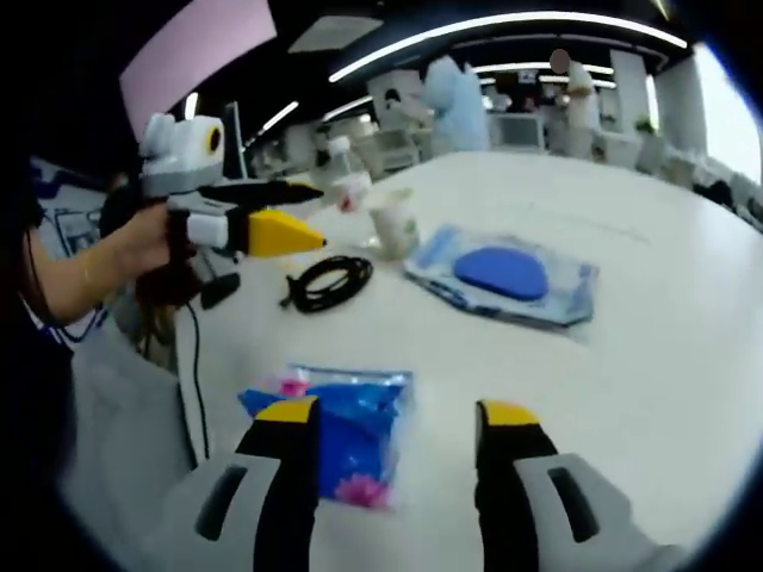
Which fits the blank to make this true, closer to or farther from: 'the pink flower at (361, 491) is ___ the camera than the paper cup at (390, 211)'?
closer to
In a depth map where nearer surfaces are rendered brighter, which of the pink flower at (361, 491) or the paper cup would appear brighter?
the pink flower
